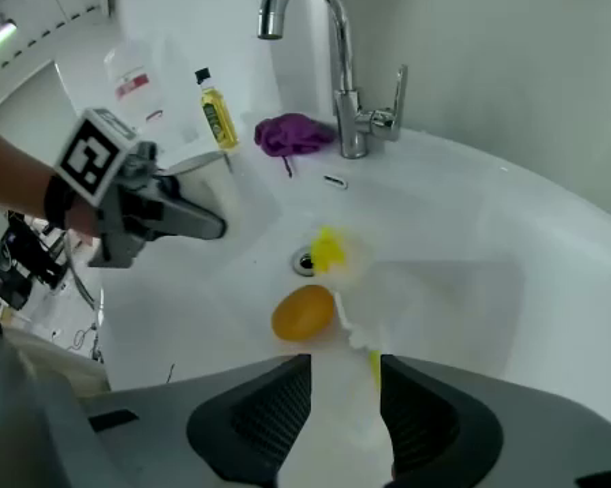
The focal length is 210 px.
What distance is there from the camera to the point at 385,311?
27.0 centimetres

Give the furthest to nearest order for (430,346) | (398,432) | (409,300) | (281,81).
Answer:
(281,81)
(409,300)
(430,346)
(398,432)

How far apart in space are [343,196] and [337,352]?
0.772 feet

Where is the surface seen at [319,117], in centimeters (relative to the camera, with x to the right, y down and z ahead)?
(1.9, -24.6, 37.3)

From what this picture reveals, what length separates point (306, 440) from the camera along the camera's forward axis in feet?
0.63

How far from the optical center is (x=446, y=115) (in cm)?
30.5

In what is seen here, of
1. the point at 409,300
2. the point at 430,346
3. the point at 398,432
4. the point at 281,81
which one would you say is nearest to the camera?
the point at 398,432

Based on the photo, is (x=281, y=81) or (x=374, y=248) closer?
(x=374, y=248)

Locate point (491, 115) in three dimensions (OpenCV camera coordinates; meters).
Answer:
(0.311, -0.239, 0.237)

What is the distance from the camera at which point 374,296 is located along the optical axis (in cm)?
29.0

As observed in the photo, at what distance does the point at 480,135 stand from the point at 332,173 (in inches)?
11.64

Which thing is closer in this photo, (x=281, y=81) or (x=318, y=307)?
(x=318, y=307)

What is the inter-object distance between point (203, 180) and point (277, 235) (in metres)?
0.25

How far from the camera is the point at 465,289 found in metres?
0.22

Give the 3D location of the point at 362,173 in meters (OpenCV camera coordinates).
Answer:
(0.081, -0.106, 0.292)

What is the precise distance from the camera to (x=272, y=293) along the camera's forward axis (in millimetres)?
351

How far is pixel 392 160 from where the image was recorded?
288 mm

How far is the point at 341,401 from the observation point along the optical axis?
213 mm

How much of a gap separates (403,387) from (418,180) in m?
0.27

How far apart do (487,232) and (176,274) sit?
0.52m

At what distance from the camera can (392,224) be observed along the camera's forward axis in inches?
11.21

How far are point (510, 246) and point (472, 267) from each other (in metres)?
0.06

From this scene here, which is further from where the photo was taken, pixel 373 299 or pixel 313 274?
pixel 313 274
